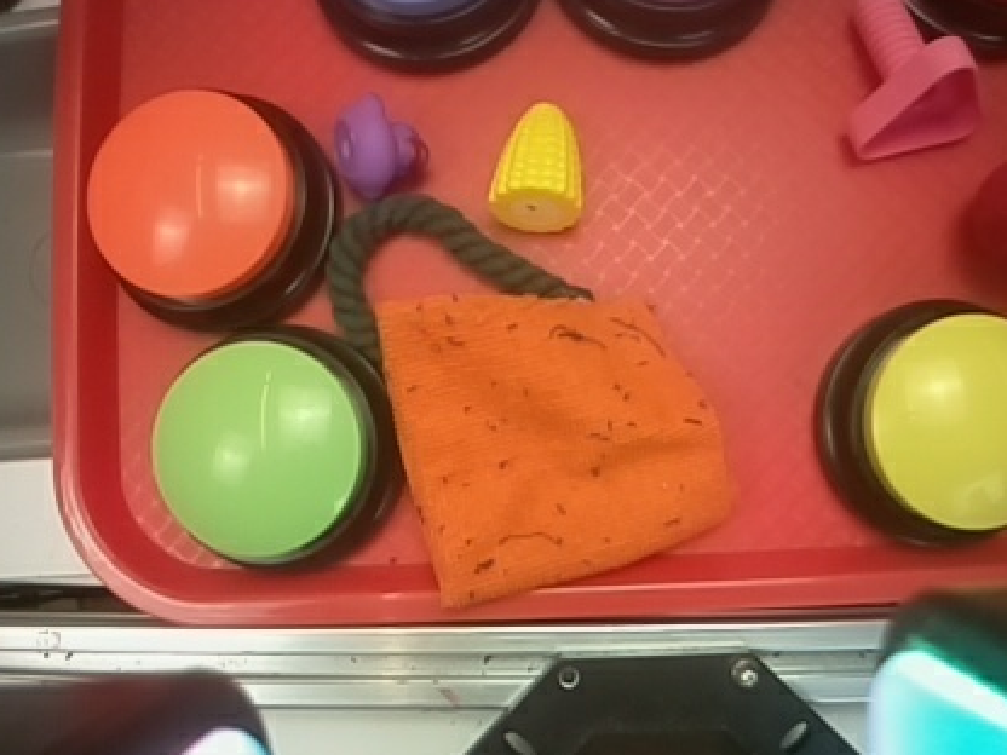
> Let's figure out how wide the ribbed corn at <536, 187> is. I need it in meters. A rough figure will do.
0.03 meters
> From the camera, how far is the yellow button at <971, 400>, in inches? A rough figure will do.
10 inches
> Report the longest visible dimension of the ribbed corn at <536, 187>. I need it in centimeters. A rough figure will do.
4 centimeters
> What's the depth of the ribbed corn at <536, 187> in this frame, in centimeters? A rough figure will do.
26 centimeters
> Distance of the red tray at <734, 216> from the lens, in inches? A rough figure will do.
12 inches
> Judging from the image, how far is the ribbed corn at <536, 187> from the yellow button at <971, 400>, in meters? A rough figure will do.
0.16 meters
